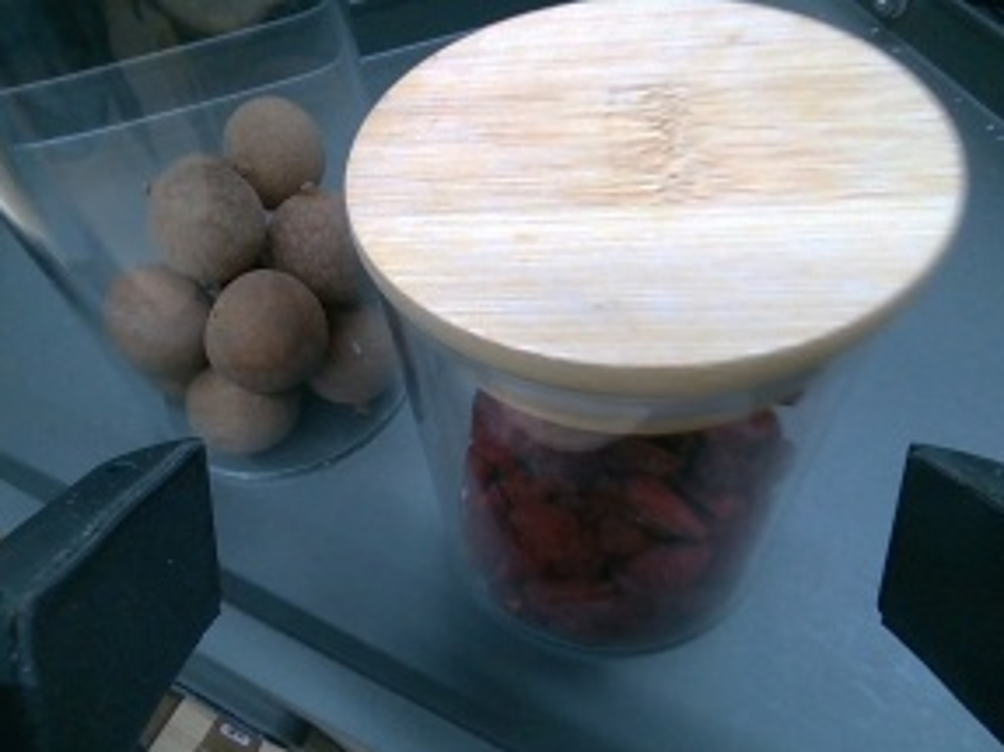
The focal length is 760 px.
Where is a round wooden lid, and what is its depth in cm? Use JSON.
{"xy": [655, 183], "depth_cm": 8.1}
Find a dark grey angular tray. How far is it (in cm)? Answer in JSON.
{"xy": [778, 729], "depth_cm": 12.9}
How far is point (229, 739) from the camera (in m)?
0.206
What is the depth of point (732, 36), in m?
0.096
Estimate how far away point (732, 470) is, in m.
0.092
